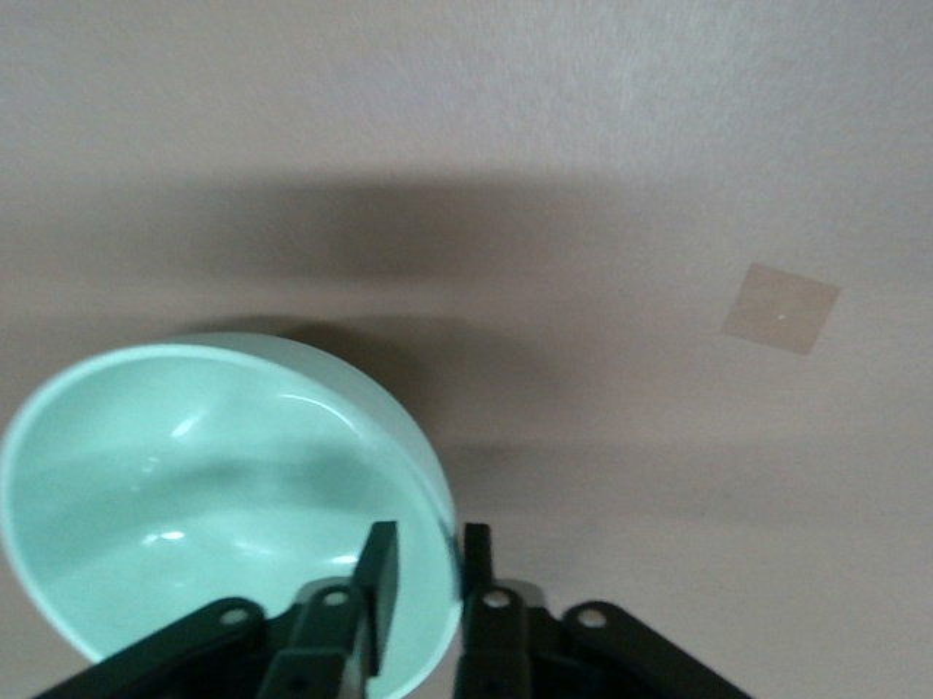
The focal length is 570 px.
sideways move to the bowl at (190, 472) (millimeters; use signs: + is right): -88
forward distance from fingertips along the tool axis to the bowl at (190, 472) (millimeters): 37
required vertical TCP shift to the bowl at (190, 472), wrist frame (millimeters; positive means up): +13
